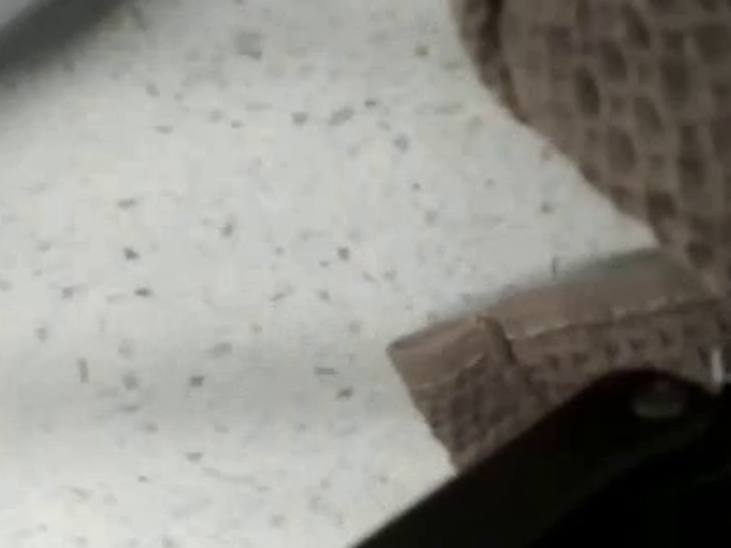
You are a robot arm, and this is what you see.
[request] How far does the camera sit from the surface at [572, 458]?
[reply] Approximately 11.1 centimetres.
[request] Which is closer to the camera if you compare the surface at [634, 447] and the surface at [311, 70]?
[reply] It's the surface at [634, 447].
[request] Give the 3D distance separating the surface at [311, 70] and the surface at [572, 458].
[reply] Estimated: 9.9 centimetres.
[request] Is the surface at [572, 440] further away from the camera than the surface at [279, 164]?
[reply] No
[request] What's the depth to the surface at [605, 112]?
[reply] About 12.7 centimetres.
